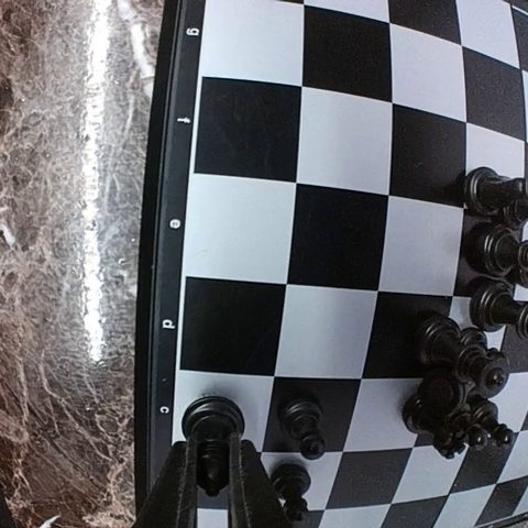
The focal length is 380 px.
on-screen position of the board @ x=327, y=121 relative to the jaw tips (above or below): above
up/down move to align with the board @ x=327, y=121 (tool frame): up 0.081 metres
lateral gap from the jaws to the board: right 0.036 metres
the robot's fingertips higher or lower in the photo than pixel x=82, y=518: higher
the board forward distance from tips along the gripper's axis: 0.055 metres
